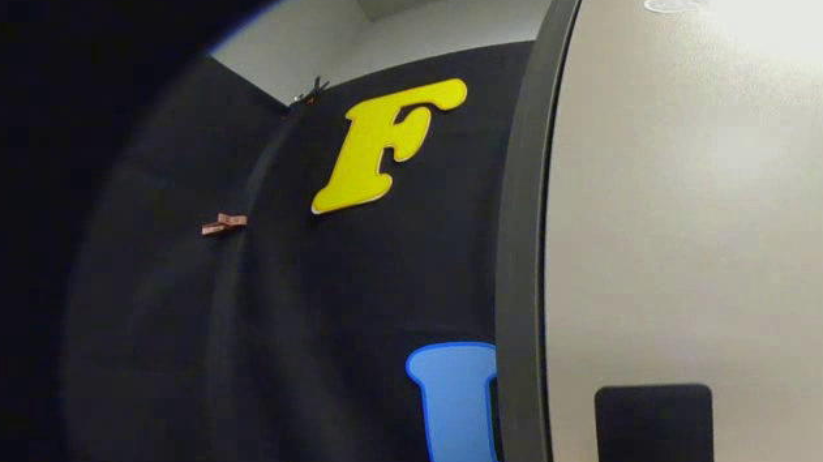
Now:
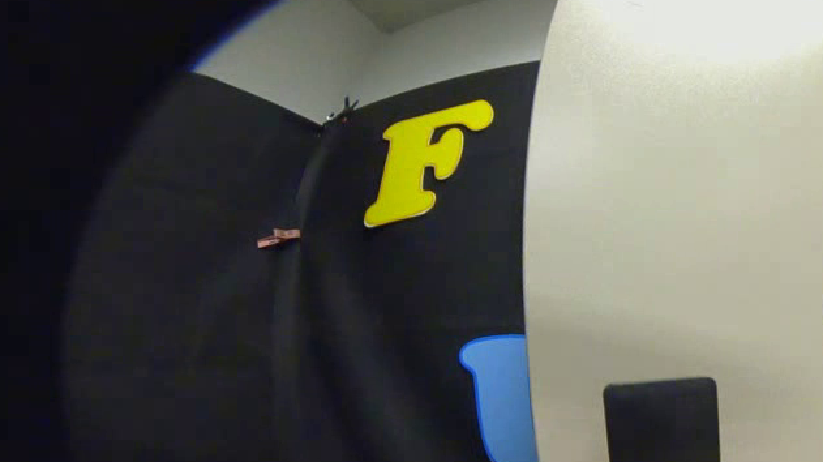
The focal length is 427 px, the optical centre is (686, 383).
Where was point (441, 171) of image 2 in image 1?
[401, 153]
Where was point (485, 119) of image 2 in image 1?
[457, 98]
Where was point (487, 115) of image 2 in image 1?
[459, 94]
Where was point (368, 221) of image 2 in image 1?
[316, 207]
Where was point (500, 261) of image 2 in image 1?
[457, 255]
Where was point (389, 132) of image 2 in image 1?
[353, 111]
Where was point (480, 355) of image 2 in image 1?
[429, 365]
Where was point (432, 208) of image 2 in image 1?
[386, 192]
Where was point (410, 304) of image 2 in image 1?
[355, 303]
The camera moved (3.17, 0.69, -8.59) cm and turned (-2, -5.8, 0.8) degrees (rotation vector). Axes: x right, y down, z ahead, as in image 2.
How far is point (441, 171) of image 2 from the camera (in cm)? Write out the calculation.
Match in image 1: (401, 153)
Lens distortion: too large to triangulate
Depth by eye: about 59.1 cm
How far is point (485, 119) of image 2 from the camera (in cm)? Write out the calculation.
Match in image 1: (457, 98)
Lens distortion: too large to triangulate
Depth by eye: about 58.5 cm
